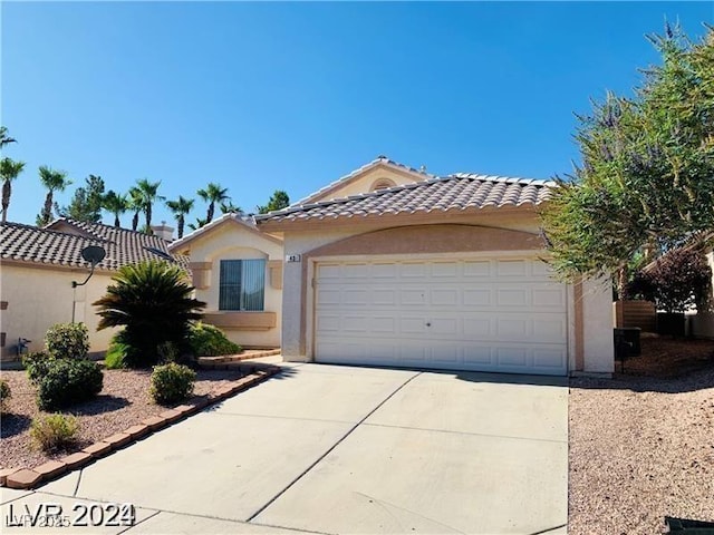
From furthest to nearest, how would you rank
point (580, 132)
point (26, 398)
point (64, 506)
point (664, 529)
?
point (26, 398)
point (580, 132)
point (64, 506)
point (664, 529)

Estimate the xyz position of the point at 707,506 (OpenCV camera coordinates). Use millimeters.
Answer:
(2906, 1982, 4121)

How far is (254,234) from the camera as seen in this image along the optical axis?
1577 cm

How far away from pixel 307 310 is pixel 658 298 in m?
12.2

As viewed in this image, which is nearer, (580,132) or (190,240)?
(580,132)

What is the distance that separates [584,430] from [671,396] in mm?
2056

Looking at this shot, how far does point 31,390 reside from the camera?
29.3 ft

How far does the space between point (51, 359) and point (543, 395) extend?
29.4ft

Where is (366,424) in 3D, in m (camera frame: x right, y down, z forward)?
(0.13, 2.19, 6.95)

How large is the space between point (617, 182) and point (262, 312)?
491 inches

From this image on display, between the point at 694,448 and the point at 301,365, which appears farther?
the point at 301,365

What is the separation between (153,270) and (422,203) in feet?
21.2

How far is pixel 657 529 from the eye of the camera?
386 cm

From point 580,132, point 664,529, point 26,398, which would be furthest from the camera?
point 26,398

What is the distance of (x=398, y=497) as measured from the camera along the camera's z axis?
4.71 meters

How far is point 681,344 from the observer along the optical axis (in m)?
14.5

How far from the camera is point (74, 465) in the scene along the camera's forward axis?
5.62m

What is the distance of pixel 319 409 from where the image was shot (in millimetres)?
7742

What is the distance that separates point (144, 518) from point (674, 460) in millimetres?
5118

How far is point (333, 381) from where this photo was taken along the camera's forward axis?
31.4 feet

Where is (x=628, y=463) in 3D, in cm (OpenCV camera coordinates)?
(280, 202, 512)

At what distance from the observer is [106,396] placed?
8.42 metres

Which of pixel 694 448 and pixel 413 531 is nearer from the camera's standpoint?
pixel 413 531
